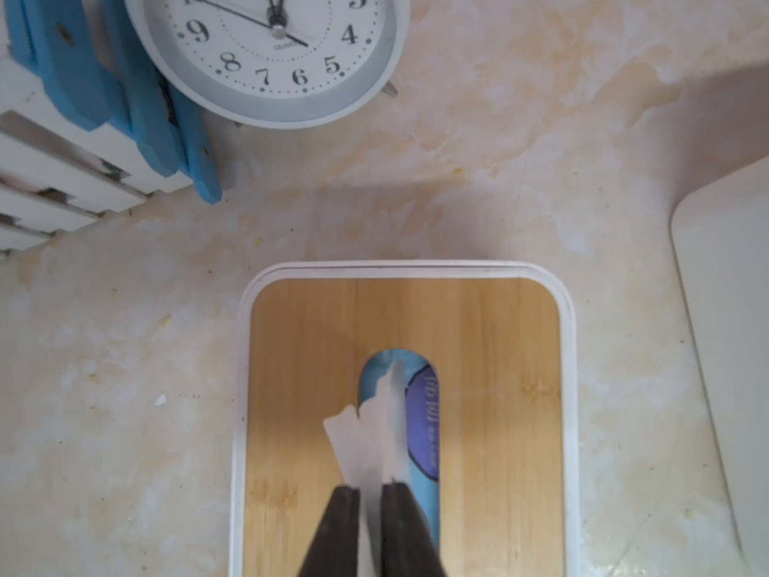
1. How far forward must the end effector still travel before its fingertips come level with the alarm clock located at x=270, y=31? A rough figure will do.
119 mm
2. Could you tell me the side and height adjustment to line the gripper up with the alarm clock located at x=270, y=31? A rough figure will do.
left 39 mm and up 108 mm
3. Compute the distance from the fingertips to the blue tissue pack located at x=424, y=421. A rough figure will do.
43 mm
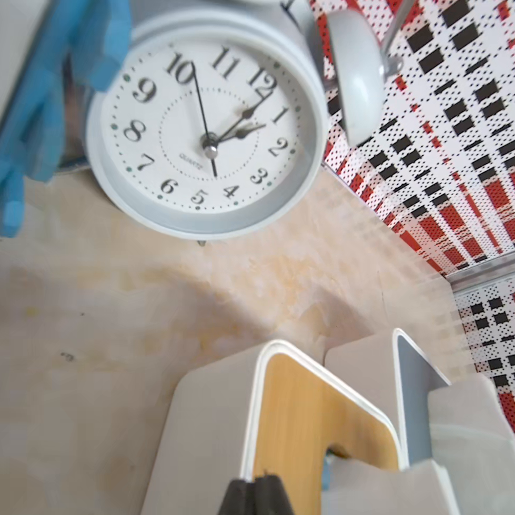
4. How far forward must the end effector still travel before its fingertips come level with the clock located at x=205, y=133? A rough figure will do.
107 mm
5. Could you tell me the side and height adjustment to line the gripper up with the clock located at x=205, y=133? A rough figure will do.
left 20 mm and up 78 mm
